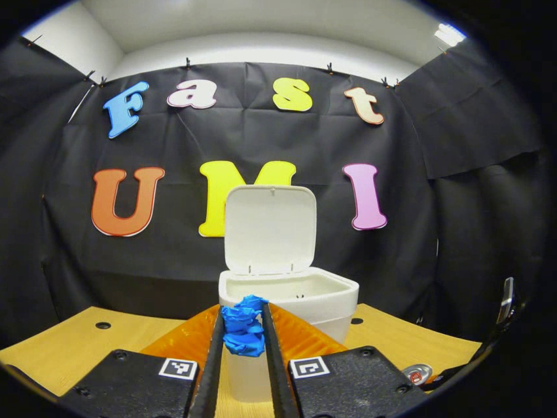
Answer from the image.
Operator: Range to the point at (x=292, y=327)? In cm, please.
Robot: approx. 9.7 cm
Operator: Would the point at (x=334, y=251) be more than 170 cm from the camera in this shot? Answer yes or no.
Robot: no
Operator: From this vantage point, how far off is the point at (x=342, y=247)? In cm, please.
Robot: approx. 77.4 cm
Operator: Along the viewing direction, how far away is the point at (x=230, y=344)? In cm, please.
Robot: approx. 8.8 cm
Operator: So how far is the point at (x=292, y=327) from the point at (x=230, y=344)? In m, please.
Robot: approx. 0.036 m
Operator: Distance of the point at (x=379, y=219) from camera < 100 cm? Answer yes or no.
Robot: yes
